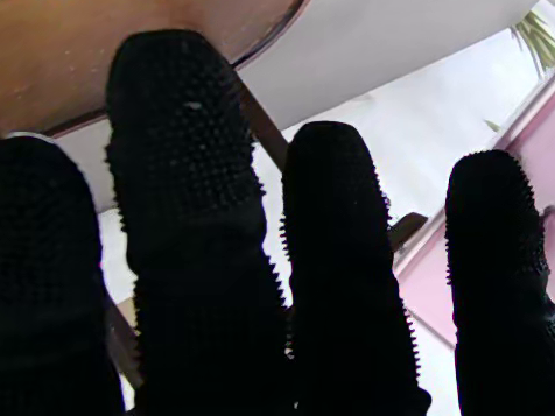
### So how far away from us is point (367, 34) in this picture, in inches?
Somewhere near 21.8 inches.

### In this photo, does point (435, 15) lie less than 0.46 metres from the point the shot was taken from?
No

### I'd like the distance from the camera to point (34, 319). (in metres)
0.085 metres.

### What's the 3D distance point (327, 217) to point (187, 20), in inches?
Roughly 10.0 inches.

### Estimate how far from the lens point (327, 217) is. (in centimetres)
Roughly 10.0 centimetres from the viewpoint.

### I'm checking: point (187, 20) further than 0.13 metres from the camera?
Yes

